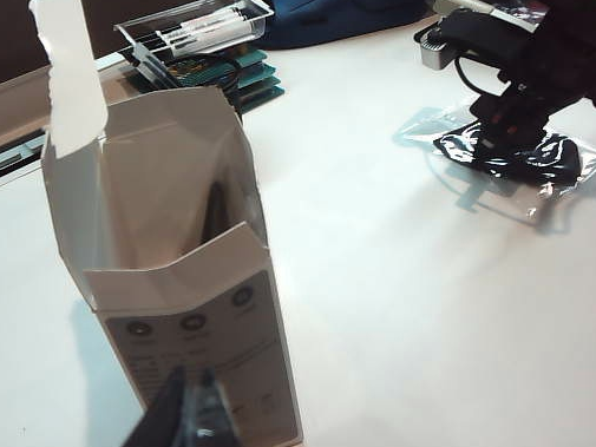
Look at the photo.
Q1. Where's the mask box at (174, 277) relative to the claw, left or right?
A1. left

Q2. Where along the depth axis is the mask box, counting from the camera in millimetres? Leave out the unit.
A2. 205

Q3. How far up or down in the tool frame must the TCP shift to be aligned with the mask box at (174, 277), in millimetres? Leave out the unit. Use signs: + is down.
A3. 55

